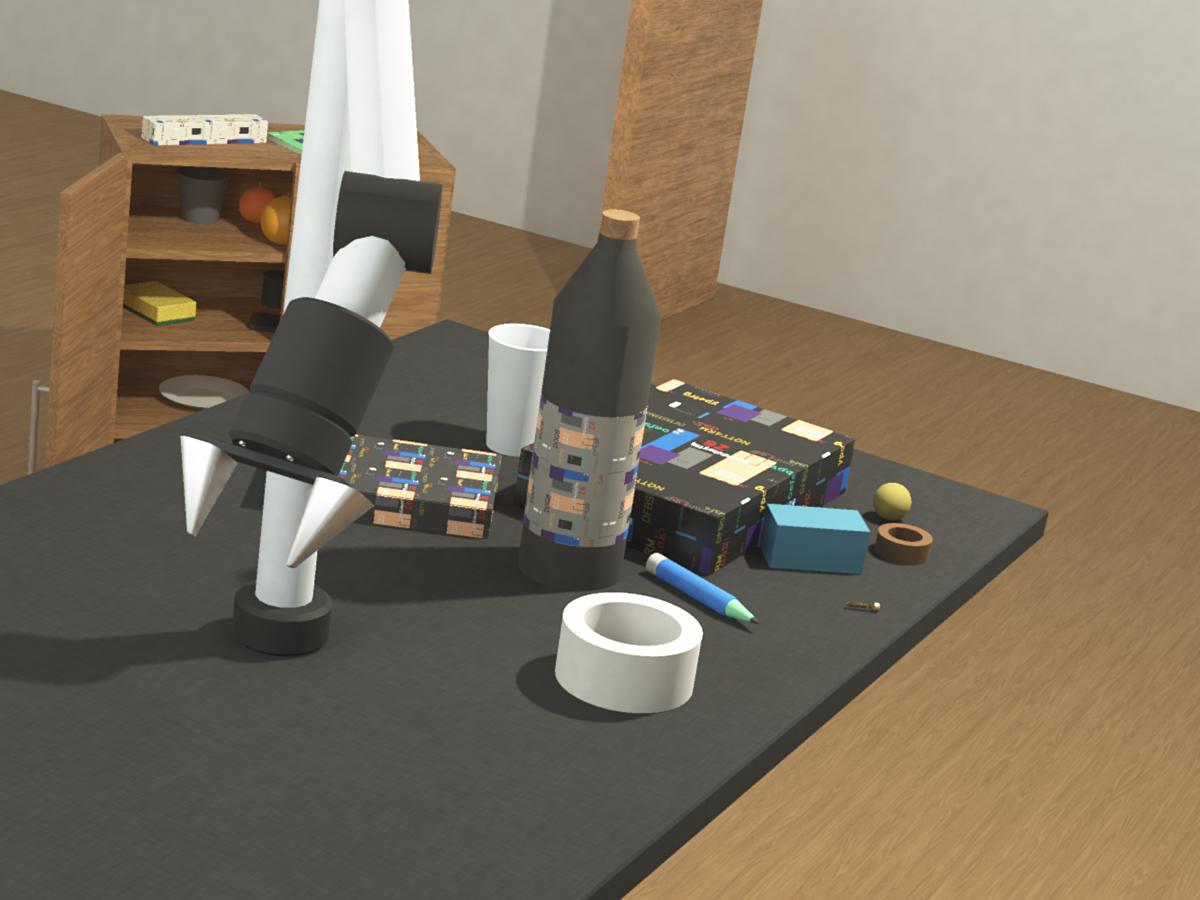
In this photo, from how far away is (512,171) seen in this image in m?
6.049

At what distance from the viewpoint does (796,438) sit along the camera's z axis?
7.063ft

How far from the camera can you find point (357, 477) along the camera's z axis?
6.530 ft

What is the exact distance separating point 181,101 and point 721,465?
15.329 feet

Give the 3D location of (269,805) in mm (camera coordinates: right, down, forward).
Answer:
(-218, 235, 1517)

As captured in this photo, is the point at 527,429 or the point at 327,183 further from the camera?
the point at 527,429

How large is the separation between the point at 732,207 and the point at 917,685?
2.223m

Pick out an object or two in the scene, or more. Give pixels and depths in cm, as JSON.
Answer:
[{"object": "bottle", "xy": [591, 416], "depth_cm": 184.5}, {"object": "cup", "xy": [514, 385], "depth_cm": 213.1}]

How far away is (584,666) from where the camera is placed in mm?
1711

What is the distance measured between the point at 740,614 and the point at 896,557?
23.1 cm

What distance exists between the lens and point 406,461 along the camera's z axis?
2.040 meters

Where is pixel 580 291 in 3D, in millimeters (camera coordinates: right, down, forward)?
(-16, -126, 1828)

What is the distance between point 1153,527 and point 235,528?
310.6cm

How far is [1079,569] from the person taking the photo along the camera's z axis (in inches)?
173.63

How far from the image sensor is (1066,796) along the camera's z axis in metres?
3.542

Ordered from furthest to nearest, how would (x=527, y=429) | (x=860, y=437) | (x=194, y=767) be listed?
(x=860, y=437) > (x=527, y=429) > (x=194, y=767)

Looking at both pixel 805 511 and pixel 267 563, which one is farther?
pixel 805 511

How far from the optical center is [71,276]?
3.246m
